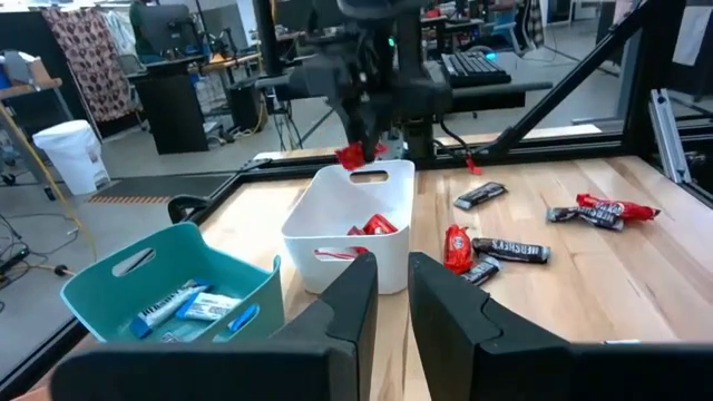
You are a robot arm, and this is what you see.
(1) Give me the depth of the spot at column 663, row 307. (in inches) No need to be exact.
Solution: 13 in
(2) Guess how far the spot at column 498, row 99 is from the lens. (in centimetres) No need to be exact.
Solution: 92 cm
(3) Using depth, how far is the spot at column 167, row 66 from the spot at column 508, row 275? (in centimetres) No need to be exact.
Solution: 421 cm
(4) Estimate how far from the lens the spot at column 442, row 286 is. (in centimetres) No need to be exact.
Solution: 8 cm
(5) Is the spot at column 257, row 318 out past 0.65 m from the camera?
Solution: No
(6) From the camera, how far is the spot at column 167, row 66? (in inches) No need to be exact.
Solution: 145 in
